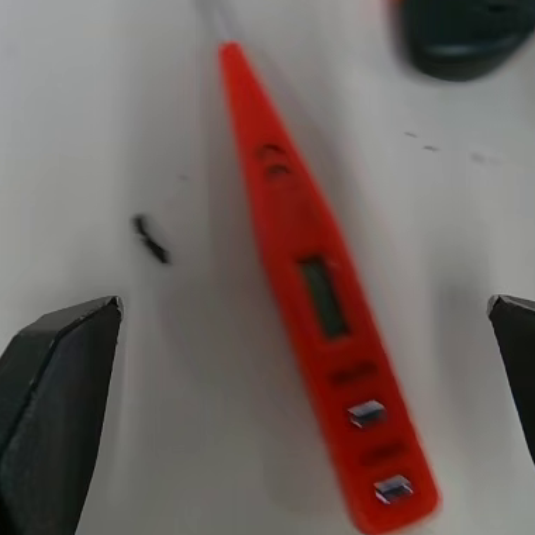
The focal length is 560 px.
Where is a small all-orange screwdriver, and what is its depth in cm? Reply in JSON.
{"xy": [314, 294], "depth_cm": 10.5}
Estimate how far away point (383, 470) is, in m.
0.099
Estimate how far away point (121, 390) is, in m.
0.107
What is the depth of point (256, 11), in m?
0.123
